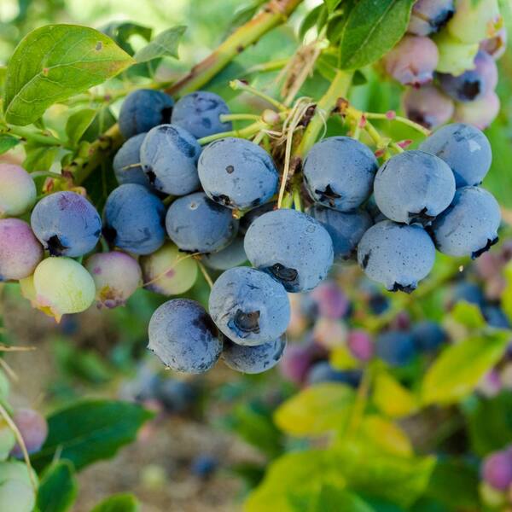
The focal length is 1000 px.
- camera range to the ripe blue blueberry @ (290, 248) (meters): 0.170
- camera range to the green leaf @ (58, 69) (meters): 0.190
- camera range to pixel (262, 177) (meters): 0.177
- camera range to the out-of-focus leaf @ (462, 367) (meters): 0.332
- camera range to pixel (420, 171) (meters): 0.176
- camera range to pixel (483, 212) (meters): 0.181
